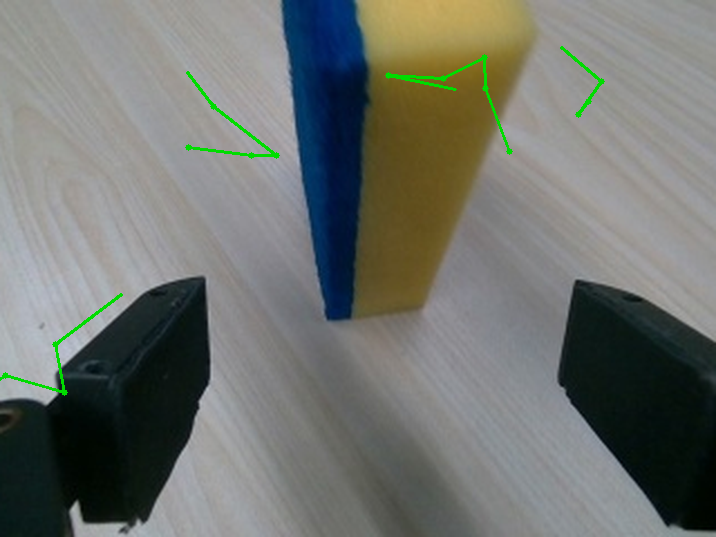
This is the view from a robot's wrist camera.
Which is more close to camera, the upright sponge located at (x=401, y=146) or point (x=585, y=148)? The upright sponge located at (x=401, y=146)
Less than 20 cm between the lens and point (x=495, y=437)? Yes
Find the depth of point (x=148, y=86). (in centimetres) 21.2 cm
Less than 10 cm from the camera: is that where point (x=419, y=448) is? No
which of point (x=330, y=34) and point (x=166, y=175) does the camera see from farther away Point (x=166, y=175)
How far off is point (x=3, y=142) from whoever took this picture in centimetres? 19.8 cm
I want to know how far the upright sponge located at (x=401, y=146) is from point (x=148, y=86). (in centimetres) 17.3 cm
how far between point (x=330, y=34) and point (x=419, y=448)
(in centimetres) 12.4 cm
